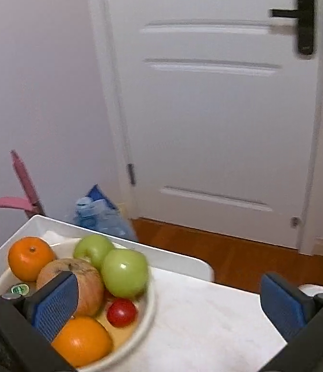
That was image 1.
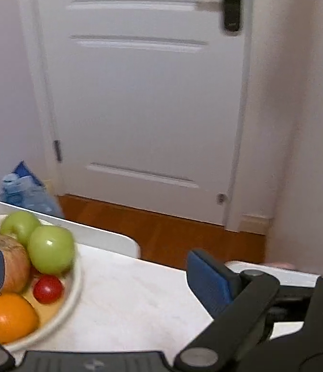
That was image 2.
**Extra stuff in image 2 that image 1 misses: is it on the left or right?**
right

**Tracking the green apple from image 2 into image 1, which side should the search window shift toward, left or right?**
right

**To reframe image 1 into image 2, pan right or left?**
right

